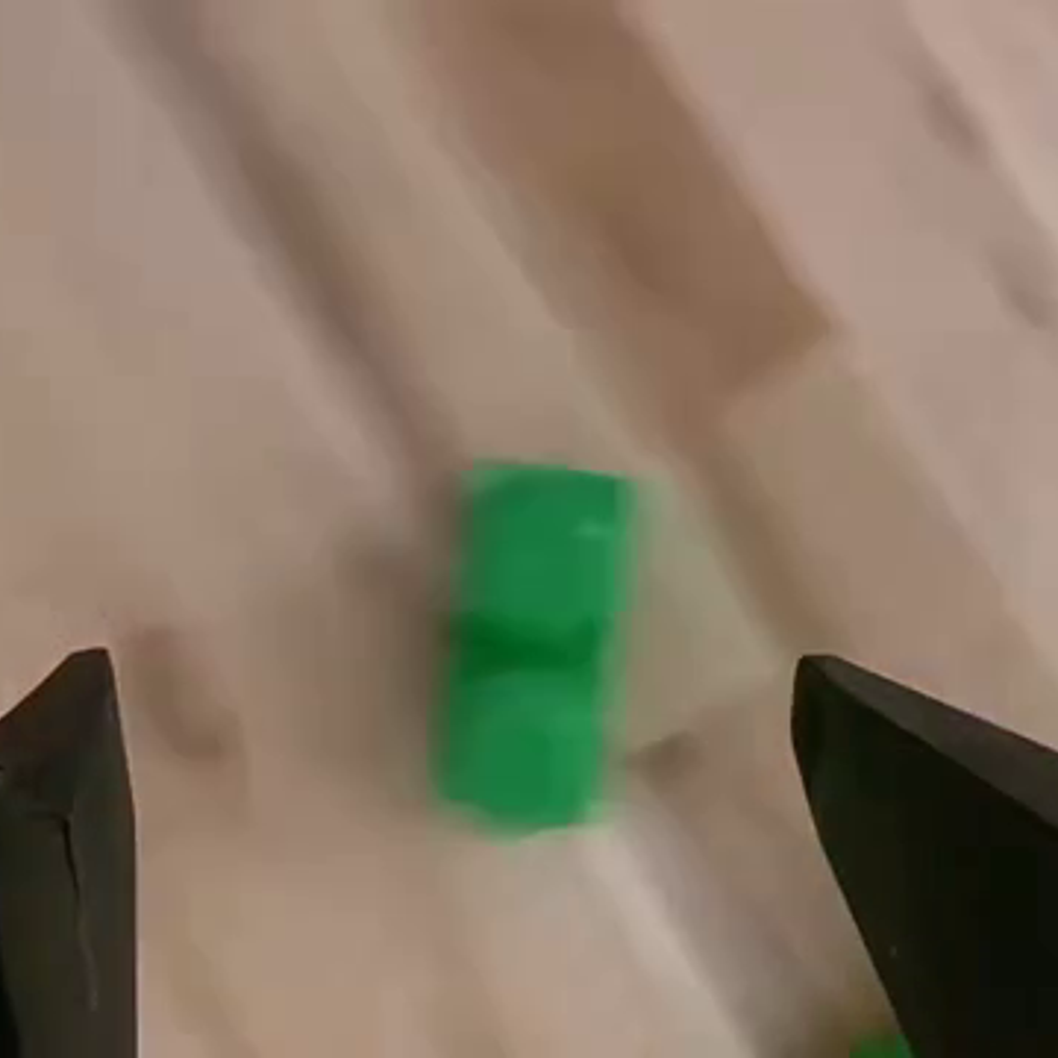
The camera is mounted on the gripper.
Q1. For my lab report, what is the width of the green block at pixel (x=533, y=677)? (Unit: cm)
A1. about 2.9 cm

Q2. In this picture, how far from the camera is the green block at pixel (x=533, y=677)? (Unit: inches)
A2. about 6.3 in

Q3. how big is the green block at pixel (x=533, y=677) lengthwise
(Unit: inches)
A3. about 2.5 in

